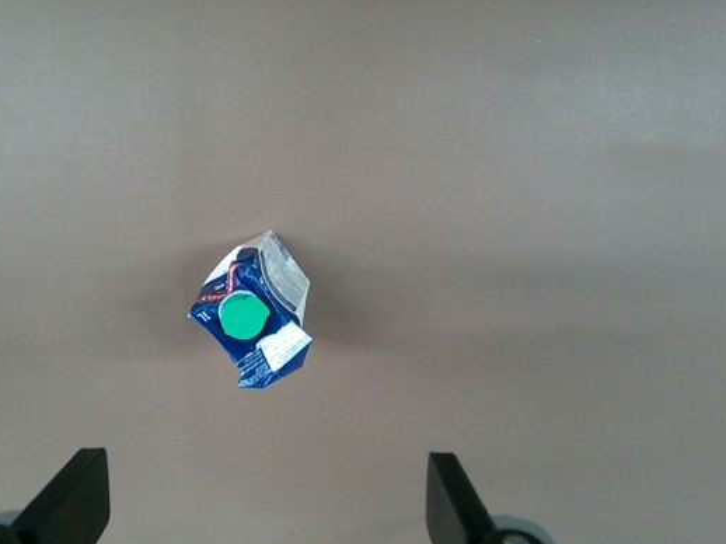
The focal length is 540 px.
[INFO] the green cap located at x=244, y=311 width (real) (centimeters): 3.3
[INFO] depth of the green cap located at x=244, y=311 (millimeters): 377
